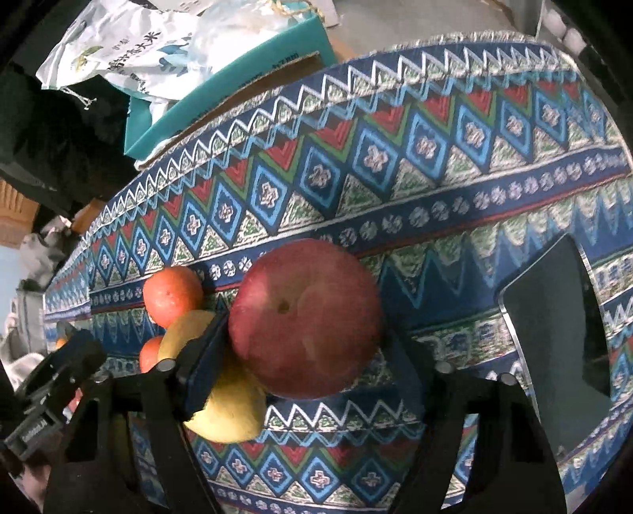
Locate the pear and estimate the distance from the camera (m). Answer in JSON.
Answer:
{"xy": [222, 399], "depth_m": 0.094}

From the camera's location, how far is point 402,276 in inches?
5.21

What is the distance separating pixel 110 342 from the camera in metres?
0.20

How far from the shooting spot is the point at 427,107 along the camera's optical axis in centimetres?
12.1

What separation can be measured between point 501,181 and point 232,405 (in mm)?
194

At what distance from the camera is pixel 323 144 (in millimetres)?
143

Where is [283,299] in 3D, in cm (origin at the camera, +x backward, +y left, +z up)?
(-9.0, 0.8, -1.6)

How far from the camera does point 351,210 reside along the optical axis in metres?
0.14

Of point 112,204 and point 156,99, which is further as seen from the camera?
point 156,99

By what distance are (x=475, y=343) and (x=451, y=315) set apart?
24 millimetres

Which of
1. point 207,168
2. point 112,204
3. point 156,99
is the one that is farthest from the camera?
point 156,99

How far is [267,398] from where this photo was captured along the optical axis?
0.487 feet

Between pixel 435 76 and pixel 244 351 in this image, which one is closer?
pixel 244 351

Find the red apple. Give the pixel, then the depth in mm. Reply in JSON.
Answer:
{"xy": [305, 320], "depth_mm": 85}

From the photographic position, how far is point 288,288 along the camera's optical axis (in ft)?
0.30

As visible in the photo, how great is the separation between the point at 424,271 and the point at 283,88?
5.96 inches

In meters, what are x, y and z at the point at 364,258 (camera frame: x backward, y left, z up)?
(-0.141, -0.035, -0.002)

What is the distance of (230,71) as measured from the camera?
0.24 m

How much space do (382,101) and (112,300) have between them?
1.023 feet
